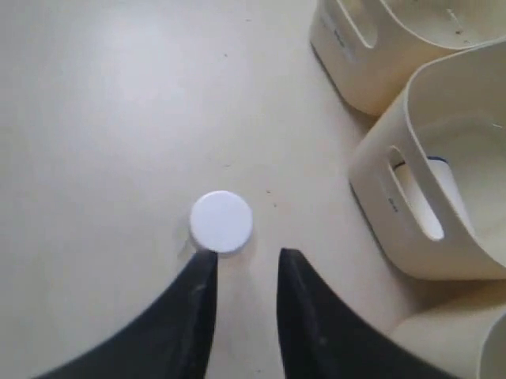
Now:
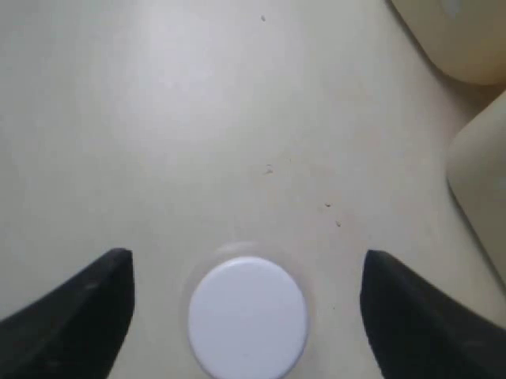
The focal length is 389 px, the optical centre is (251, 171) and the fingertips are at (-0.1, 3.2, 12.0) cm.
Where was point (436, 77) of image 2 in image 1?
[345, 107]
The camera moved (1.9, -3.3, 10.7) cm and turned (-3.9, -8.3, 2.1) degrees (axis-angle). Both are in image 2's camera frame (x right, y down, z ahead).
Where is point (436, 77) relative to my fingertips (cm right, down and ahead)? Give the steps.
In image 1: (345, 107)
Lens distortion: small
With the camera's turn undone = (345, 107) rotated by (3.9, 8.3, -2.1) degrees = (406, 71)
Shift in x = 406 - 436 = -30 px
Pixels from centre = 406 - 251 = 155 px
Depth = (focal length * move right - pixels from centre * move ahead) / shift = (389 * 1.9 - 155 * 10.7) / (-30) = (739.1 - 1658.5) / (-30) = -919.4 / (-30) = 30.6 cm
Right of the camera ≈ 14.4 cm
Down from the camera ≈ -7.4 cm
From the fingertips = (right, down, depth) - fingertips = (14.4, -7.4, 30.6) - (-0.1, 3.2, 12.0) = (14.5, -10.6, 18.6) cm
Would the fingertips close on that exact spot? no
